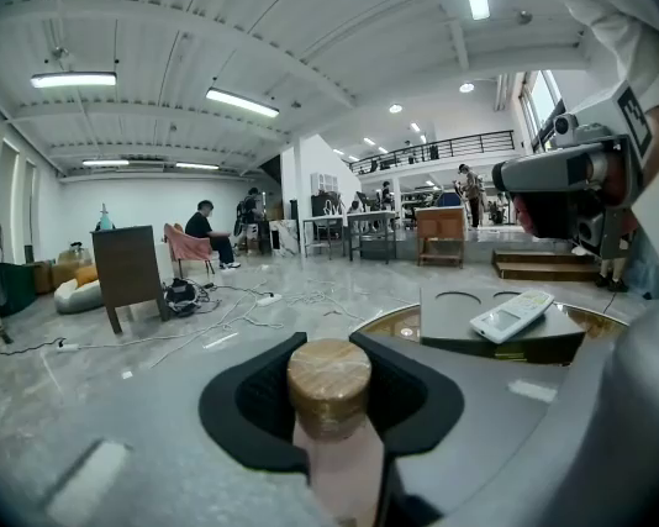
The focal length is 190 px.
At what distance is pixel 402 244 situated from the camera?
2896 millimetres

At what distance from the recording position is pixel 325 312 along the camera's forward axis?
1393mm

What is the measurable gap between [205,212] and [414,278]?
10.688 feet

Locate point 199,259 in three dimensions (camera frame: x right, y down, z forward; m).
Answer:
(-2.067, -0.024, 2.599)

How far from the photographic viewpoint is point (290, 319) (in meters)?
1.32

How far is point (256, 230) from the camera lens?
4348mm

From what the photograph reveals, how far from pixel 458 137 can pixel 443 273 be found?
7699mm

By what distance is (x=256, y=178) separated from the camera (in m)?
5.66

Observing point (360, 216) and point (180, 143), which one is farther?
point (180, 143)

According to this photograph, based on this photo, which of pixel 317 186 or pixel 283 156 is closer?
pixel 283 156

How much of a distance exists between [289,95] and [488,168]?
330.04 inches

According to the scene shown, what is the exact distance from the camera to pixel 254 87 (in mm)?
2009

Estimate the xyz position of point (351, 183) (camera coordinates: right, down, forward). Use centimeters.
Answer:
(84.3, -306.4, 670.5)

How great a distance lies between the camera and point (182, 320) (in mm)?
1233

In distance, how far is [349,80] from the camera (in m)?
2.11

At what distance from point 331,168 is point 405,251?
4215 mm

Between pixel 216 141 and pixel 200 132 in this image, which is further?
pixel 216 141

